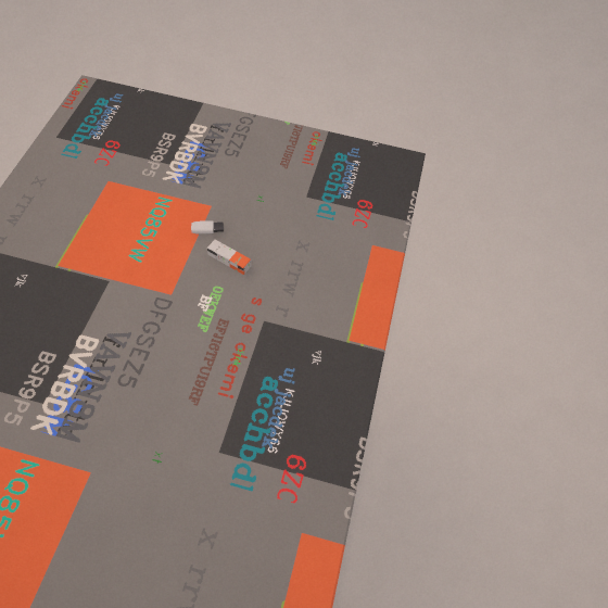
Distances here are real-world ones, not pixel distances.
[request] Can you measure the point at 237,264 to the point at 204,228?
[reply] roughly 7 centimeters
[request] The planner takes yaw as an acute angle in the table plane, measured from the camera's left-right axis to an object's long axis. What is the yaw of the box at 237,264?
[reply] roughly 32 degrees
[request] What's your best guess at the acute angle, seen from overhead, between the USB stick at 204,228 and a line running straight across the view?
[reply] roughly 5 degrees
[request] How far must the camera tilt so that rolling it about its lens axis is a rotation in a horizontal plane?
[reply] roughly 31 degrees
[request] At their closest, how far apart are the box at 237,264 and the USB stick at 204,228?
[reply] roughly 2 centimeters
